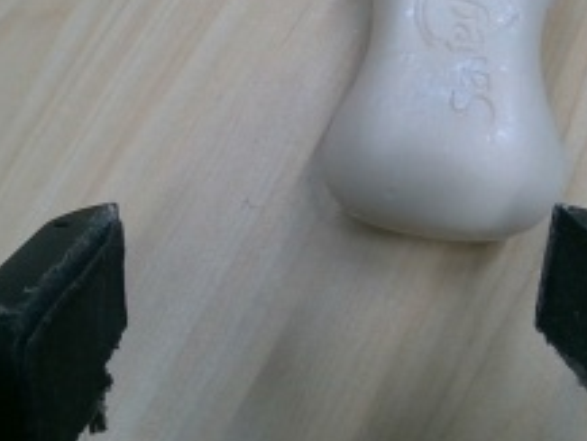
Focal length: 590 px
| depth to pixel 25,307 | 0.066 meters. |
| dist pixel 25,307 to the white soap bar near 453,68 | 0.096 meters. |
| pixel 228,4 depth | 0.180 meters. |
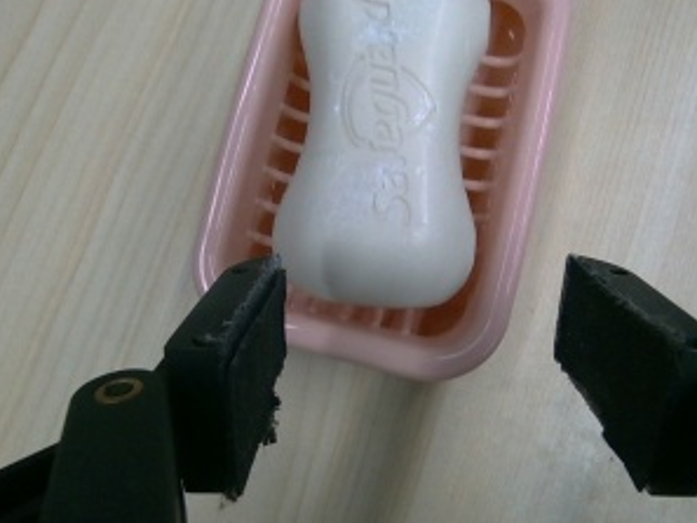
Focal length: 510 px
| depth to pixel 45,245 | 0.178 meters. |
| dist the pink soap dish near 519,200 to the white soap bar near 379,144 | 0.040 meters. |
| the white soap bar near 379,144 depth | 0.120 meters. |
